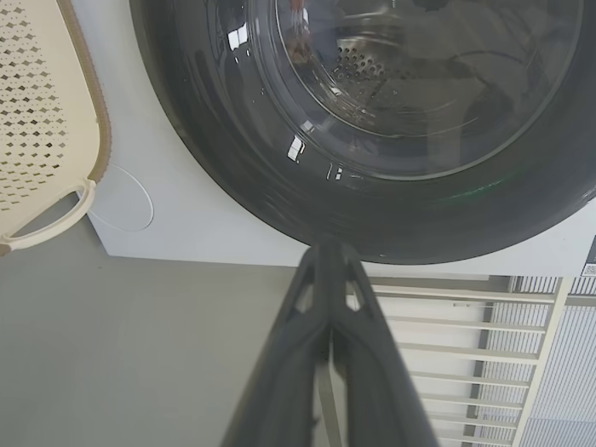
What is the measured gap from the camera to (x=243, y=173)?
1.395 feet

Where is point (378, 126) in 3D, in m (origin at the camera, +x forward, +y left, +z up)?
(0.433, -0.086, 0.103)

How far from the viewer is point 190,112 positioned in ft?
1.315

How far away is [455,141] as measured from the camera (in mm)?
406

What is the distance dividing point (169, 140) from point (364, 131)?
0.218 m

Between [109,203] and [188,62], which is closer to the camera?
[188,62]

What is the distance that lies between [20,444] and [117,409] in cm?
18.0

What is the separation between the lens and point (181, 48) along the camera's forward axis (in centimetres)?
36.7

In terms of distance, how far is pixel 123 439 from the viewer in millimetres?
715

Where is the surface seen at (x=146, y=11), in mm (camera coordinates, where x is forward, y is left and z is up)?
(354, 131, 182)

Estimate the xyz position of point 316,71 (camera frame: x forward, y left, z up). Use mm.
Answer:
(418, -18, 156)

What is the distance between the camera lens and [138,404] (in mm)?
749

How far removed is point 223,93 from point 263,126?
0.049 m

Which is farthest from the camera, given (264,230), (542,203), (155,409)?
(155,409)

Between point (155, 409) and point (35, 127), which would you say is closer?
point (35, 127)

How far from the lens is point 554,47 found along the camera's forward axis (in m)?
0.335

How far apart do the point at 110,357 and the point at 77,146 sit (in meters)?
0.362

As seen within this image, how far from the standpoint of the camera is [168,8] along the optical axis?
1.145ft

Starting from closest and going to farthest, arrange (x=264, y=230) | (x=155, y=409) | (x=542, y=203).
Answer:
(x=542, y=203), (x=264, y=230), (x=155, y=409)

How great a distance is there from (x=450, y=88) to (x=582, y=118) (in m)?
0.122

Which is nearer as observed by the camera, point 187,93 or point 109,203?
point 187,93

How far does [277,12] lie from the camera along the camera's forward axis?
15.31 inches

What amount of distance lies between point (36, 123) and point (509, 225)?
0.494 meters
